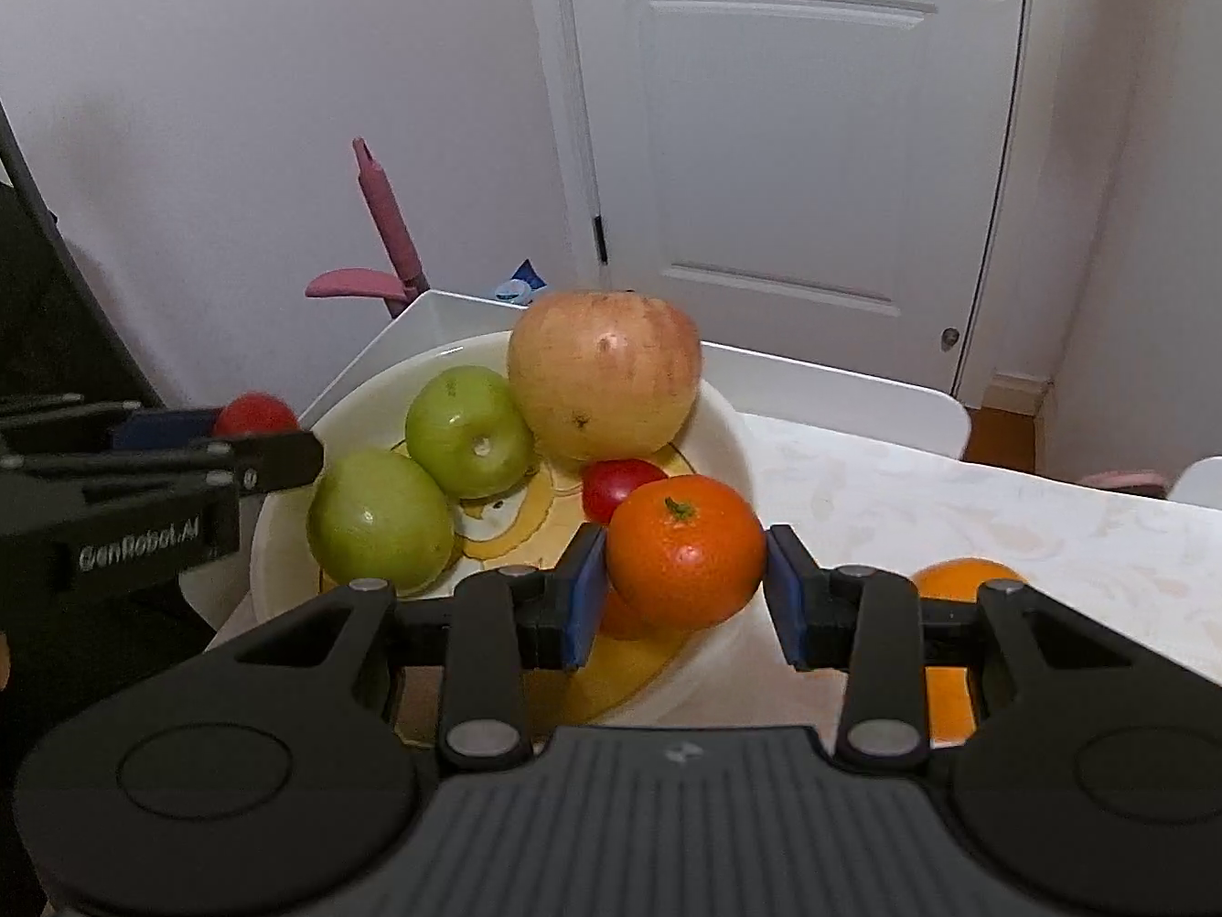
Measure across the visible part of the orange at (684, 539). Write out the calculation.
True size ≈ 3.2 cm
Opposite edges: (680, 475), (691, 634)
Size in pixels = √((691 - 680)² + (634 - 475)²) = 159 px
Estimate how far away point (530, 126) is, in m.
1.18
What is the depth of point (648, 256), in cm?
140.6
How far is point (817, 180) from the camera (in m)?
1.15
